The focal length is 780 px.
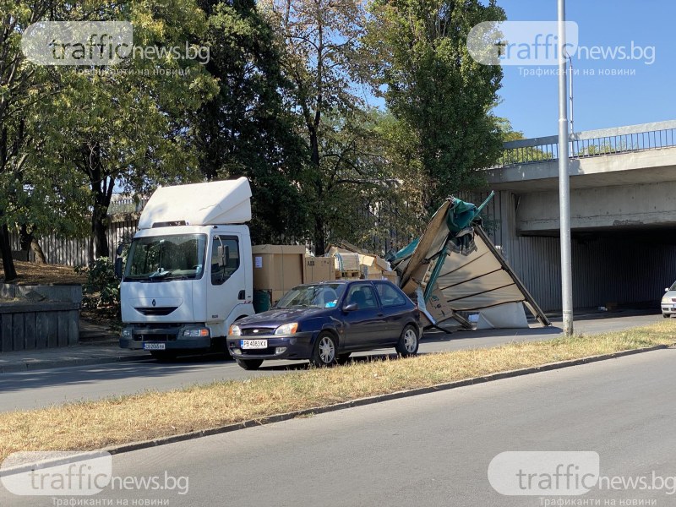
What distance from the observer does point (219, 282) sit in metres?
16.7

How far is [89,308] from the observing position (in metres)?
24.2

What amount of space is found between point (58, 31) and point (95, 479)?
1571 centimetres

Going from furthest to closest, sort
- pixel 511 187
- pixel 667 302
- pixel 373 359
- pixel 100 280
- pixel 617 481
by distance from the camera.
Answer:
pixel 511 187 > pixel 667 302 > pixel 100 280 > pixel 373 359 > pixel 617 481

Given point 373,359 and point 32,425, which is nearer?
point 32,425

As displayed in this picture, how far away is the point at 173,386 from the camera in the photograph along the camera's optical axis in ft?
39.5

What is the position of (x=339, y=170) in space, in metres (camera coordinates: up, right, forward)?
(3.26, 0.05, 30.36)

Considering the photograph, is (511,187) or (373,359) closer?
(373,359)

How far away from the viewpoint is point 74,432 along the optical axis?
7.76 m

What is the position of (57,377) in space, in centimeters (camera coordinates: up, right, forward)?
(-229, -520, 1434)

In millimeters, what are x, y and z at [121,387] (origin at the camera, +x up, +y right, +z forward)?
(-2118, -3428, 12258)

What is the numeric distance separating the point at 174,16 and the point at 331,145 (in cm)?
1012

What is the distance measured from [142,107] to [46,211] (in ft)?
12.8

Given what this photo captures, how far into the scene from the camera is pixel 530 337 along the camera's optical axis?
20.1 m

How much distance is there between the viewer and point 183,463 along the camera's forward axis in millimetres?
6945

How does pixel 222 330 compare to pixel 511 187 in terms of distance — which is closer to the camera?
pixel 222 330

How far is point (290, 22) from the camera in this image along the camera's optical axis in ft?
94.0

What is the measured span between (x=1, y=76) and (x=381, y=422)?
1544 centimetres

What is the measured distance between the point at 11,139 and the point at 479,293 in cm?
1571

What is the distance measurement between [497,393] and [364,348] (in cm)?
411

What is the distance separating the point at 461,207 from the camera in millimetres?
22203

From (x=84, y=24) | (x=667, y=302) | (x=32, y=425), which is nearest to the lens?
(x=32, y=425)

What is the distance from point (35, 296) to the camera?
21250 mm
